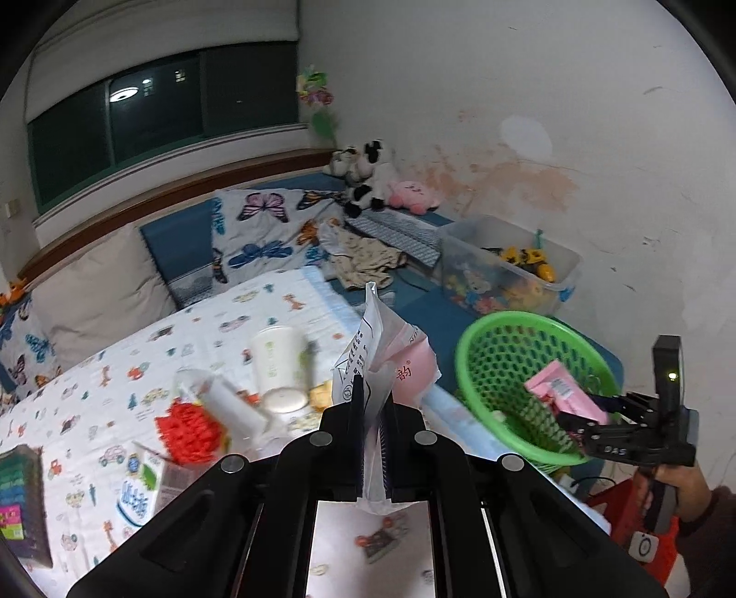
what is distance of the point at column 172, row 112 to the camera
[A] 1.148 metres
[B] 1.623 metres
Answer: A
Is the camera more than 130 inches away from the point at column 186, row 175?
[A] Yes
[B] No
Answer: B
